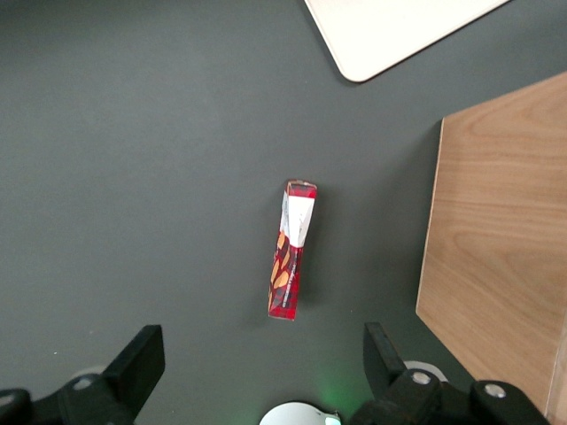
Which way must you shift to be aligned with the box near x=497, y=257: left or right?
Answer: right
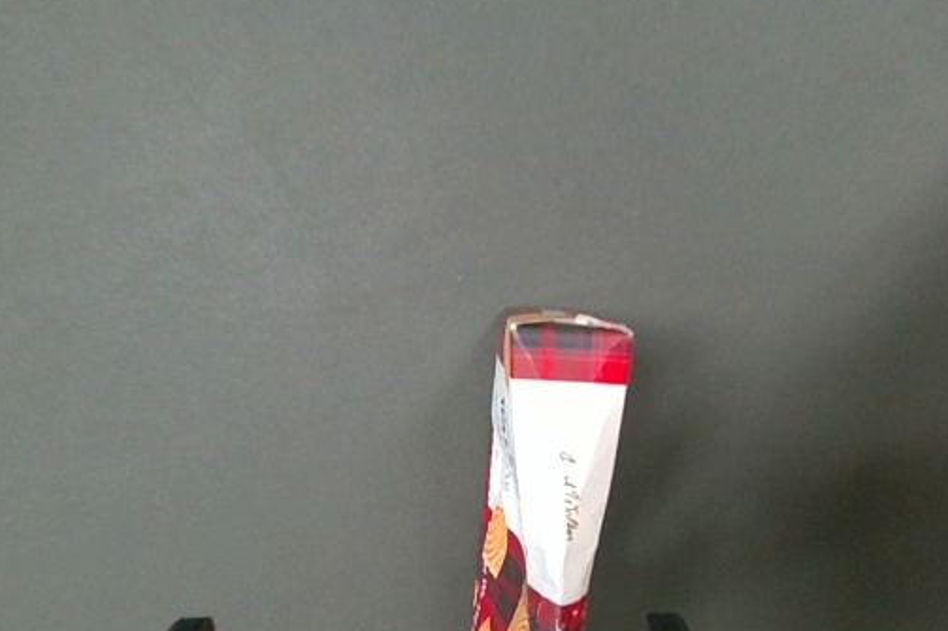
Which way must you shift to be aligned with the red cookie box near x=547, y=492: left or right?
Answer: right
